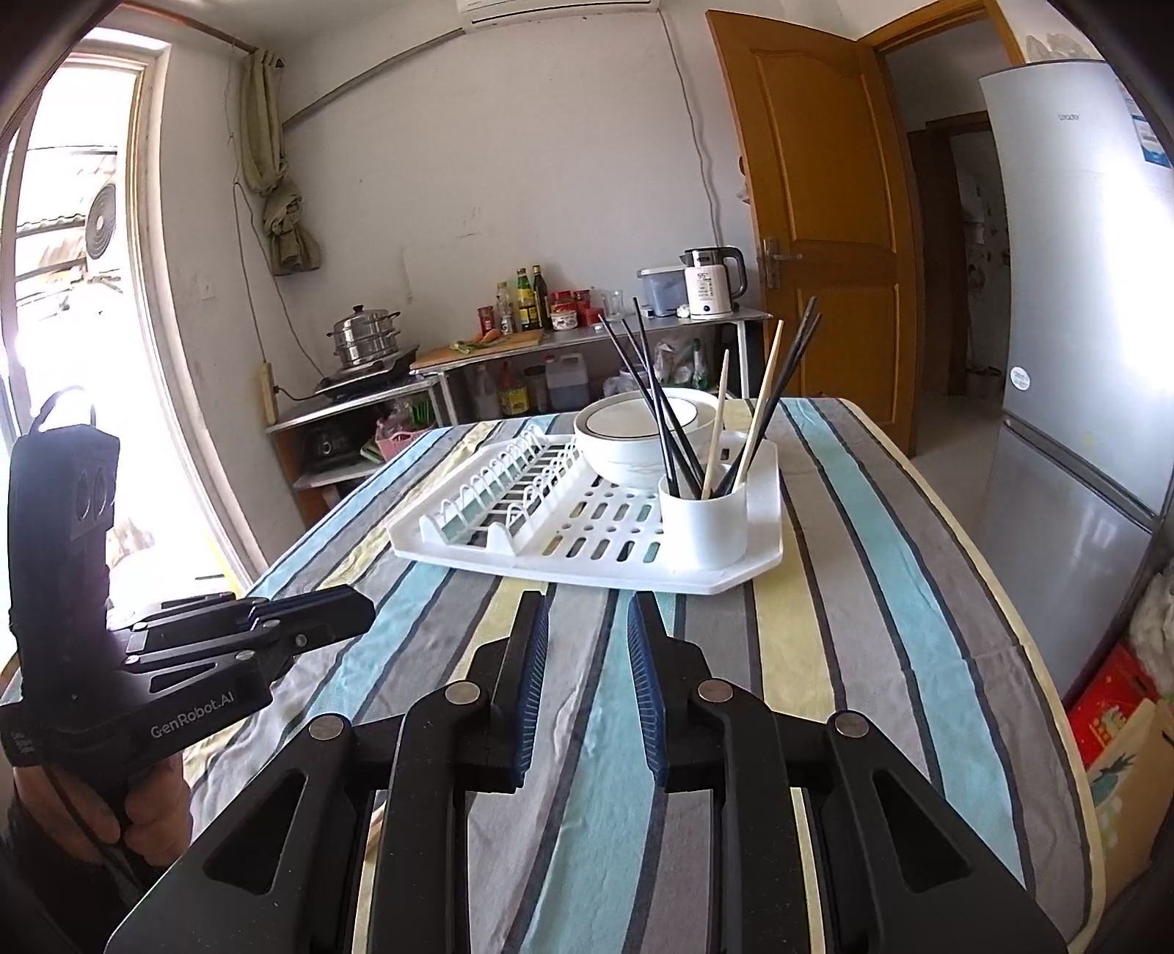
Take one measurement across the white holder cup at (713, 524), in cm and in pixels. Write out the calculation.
True size ≈ 6.4 cm
Edge pixels: (662, 524), (747, 524)
Apparent size = 747 - 662 = 85 px
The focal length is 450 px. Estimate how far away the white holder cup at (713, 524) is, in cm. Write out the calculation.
Distance from the camera = focal length · true size / apparent size = 450 · 6.4 / 85 = 33.9 cm
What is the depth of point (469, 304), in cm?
169.7
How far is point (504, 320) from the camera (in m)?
1.694
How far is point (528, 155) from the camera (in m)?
1.429
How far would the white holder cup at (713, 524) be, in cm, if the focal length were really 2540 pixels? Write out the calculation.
Distance from the camera = focal length · true size / apparent size = 2540 · 6.4 / 85 = 191.2 cm
